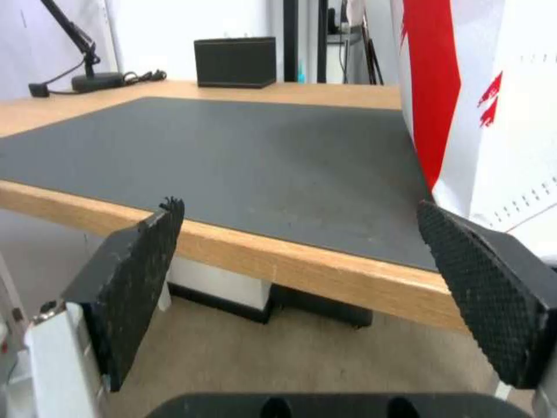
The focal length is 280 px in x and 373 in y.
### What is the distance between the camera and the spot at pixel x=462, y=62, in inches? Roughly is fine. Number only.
7

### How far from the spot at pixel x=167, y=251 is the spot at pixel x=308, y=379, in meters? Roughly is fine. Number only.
1.04

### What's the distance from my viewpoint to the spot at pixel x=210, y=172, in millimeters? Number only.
352

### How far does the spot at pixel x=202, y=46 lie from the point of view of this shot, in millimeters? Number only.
789

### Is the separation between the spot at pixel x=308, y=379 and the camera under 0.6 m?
No.

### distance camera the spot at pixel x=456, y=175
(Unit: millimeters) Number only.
208

